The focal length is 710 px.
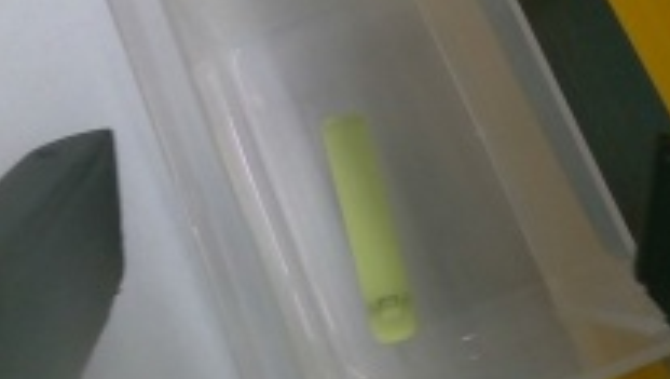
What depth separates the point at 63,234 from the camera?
0.260 ft

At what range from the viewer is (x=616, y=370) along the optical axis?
0.432 ft

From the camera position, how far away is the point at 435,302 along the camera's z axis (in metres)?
0.236

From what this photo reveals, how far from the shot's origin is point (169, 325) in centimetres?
23.6

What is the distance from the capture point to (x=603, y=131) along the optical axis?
0.221 m

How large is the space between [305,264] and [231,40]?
0.083 metres

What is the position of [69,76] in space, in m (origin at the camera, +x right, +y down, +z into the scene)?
(-0.094, -0.040, 0.245)

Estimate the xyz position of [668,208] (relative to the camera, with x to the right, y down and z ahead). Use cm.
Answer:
(4.2, 0.2, 9.1)

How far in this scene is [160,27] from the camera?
0.465ft

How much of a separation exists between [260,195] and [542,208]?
0.301 ft

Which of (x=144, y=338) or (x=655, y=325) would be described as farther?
(x=144, y=338)

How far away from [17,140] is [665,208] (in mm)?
216

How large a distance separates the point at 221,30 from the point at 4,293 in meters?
0.193

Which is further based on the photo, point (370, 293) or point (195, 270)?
point (195, 270)

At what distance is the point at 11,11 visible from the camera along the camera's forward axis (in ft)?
0.814

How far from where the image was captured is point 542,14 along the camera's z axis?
0.733ft

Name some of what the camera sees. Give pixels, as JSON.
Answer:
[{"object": "clear drawer", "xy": [393, 208]}]

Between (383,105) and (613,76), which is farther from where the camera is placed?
(383,105)
